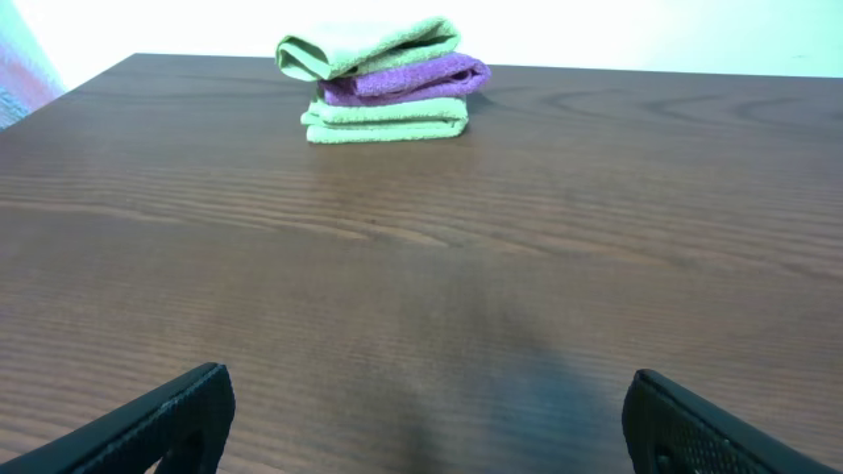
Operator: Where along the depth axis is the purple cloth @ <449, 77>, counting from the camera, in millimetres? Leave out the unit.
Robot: 418
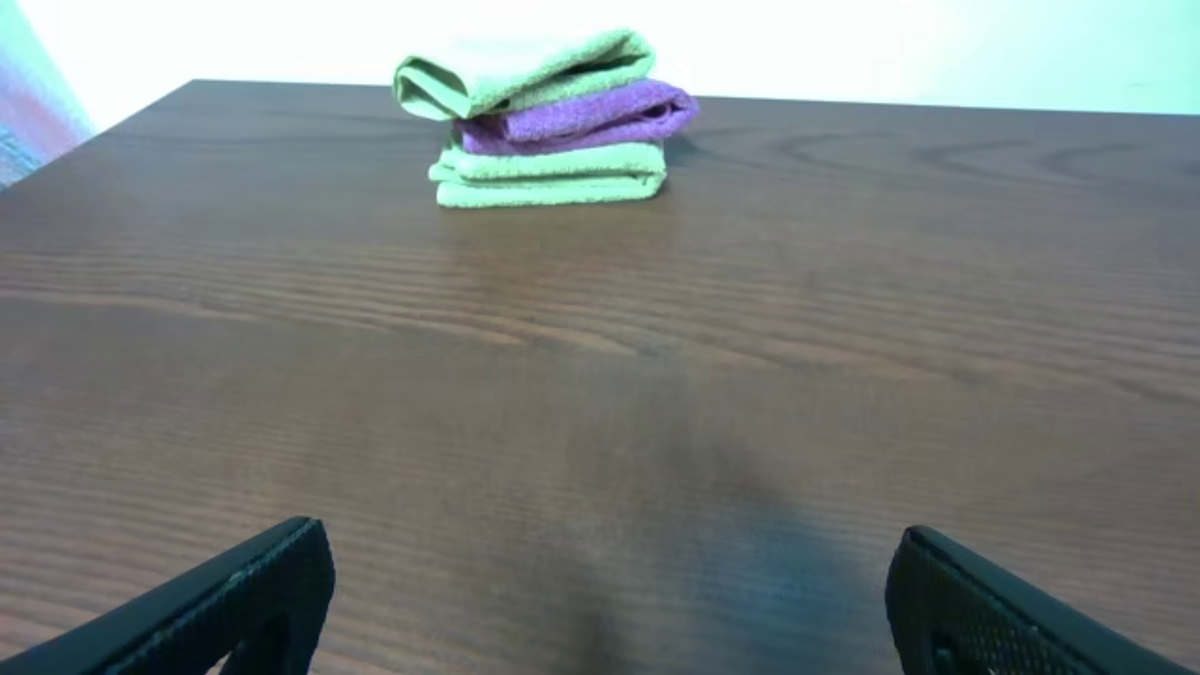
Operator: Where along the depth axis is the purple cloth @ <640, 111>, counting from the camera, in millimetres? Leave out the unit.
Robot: 413
